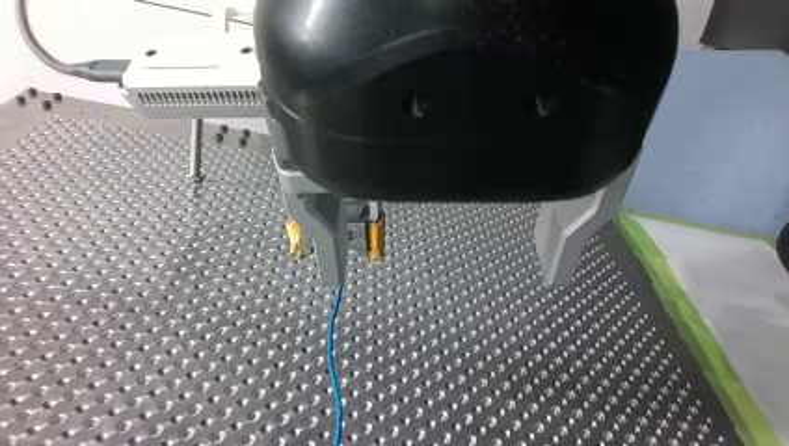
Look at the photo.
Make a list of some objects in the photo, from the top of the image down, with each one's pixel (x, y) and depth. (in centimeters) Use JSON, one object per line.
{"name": "metal post", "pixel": [194, 177], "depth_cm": 64.4}
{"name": "green tape", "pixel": [748, 420], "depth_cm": 52.5}

